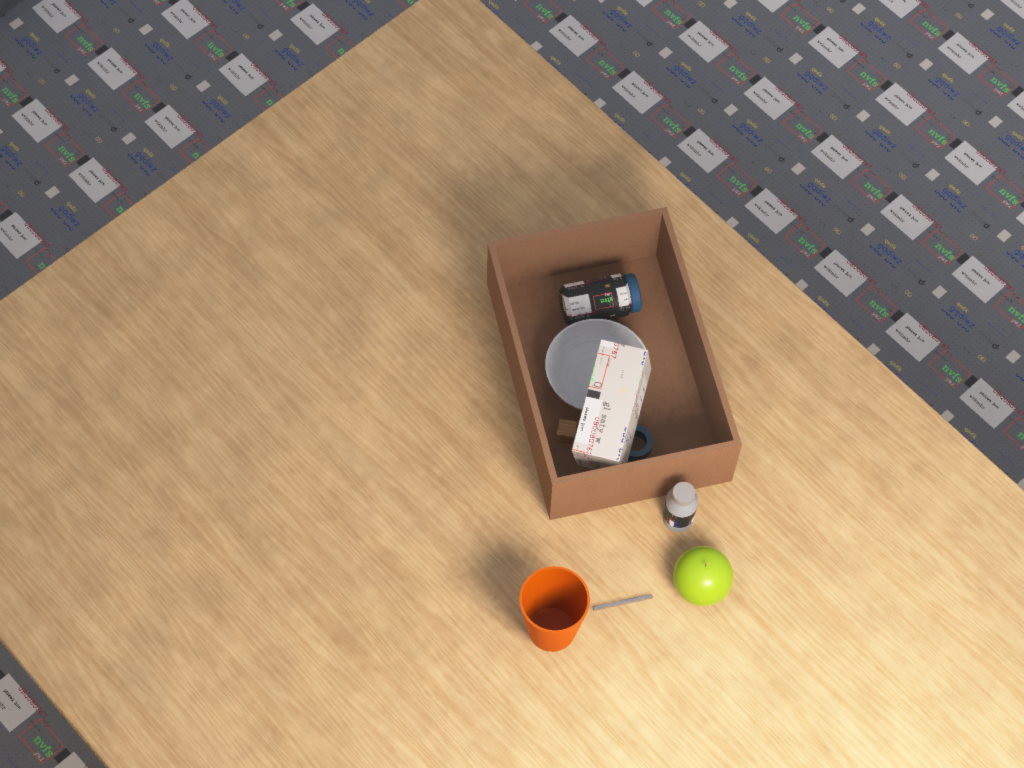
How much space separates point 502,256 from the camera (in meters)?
2.822

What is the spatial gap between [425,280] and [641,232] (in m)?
0.321

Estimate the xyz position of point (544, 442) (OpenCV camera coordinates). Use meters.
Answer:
(0.043, 0.078, 2.658)

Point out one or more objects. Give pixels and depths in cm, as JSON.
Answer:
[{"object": "jar", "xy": [600, 298], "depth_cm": 282.4}]

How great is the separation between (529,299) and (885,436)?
1.779ft

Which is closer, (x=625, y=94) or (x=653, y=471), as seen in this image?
(x=653, y=471)

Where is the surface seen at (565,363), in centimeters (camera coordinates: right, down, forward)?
(7.6, -2.9, 283.1)

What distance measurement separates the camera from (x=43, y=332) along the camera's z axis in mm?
2856

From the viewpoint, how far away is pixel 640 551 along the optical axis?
8.920 ft

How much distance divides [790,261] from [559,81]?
0.874 m

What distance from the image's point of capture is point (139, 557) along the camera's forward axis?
2705mm

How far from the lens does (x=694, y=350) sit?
2.793 metres

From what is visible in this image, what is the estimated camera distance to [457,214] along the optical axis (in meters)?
2.954

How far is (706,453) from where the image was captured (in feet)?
8.720

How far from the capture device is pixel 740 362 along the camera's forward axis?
9.351 ft

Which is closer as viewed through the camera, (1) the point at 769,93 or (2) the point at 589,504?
(2) the point at 589,504

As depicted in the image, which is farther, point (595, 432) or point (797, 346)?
point (797, 346)

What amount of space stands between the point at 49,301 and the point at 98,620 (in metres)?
0.498
